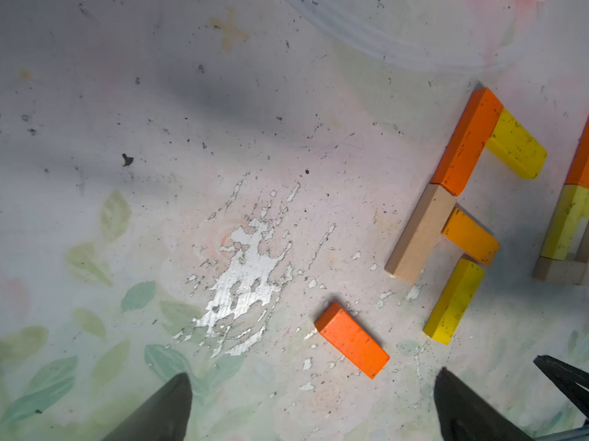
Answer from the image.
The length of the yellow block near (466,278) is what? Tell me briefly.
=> 0.089 m, roughly.
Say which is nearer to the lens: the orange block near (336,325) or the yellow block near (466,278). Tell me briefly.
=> The orange block, it seems.
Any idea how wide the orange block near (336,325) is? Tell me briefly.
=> Best guess: 0.029 m.
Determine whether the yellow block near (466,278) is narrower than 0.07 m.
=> Yep
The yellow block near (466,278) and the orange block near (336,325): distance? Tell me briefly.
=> approx 0.156 m
